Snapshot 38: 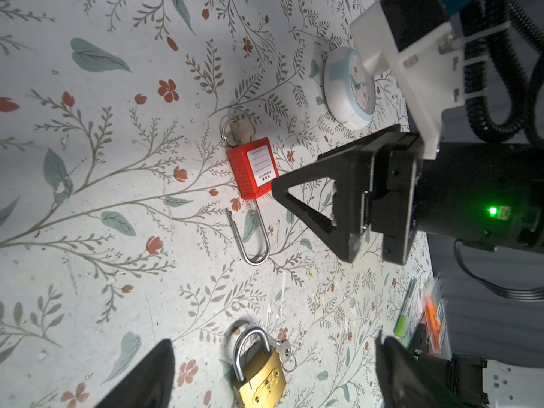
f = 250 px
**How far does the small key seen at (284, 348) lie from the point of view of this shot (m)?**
0.260 m

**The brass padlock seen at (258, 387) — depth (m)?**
0.214 m

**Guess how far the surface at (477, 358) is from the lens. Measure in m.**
0.415 m

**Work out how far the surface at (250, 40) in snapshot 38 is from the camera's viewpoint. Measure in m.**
0.264 m

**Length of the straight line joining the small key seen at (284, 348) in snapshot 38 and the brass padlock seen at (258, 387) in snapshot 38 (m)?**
0.053 m

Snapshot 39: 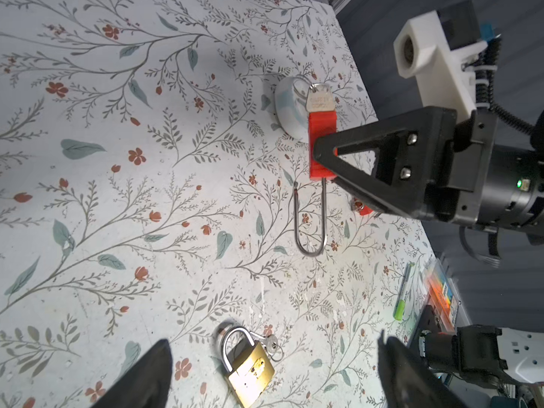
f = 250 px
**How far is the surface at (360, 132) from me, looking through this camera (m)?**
0.173 m

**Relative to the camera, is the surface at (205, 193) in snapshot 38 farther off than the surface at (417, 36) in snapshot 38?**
yes

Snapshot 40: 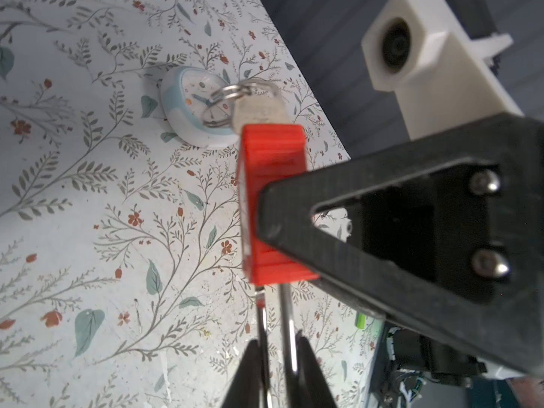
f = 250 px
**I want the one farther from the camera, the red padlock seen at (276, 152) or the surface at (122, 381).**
the surface at (122, 381)

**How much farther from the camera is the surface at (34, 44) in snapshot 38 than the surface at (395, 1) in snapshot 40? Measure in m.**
0.034 m

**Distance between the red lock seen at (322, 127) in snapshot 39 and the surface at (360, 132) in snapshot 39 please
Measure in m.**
0.027 m

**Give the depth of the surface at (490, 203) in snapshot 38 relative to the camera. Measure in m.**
0.137 m

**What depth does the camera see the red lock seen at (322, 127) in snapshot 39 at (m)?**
0.185 m

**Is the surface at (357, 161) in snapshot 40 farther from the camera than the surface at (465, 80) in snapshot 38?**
no

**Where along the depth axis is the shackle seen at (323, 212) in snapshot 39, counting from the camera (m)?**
0.417 m

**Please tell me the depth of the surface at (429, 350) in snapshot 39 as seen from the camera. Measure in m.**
0.487 m

